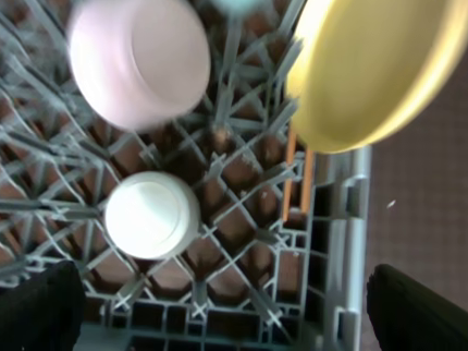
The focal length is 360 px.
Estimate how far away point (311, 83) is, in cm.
33.6
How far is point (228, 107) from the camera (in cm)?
35.1
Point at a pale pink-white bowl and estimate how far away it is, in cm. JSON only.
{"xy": [139, 57], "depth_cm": 25.3}
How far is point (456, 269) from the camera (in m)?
0.355
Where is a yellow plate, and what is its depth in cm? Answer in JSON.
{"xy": [386, 22], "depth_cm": 26.4}
